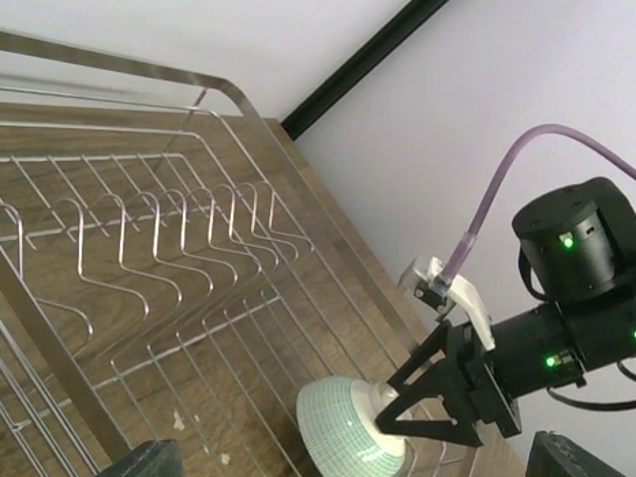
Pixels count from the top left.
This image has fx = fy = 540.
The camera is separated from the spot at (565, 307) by 35.1 centimetres.
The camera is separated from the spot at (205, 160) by 62.0 centimetres.
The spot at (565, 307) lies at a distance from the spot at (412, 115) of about 53.3 centimetres.
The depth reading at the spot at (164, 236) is 48.9 centimetres.
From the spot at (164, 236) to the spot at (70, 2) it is 19.2 centimetres.
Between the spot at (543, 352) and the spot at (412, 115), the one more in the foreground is the spot at (543, 352).
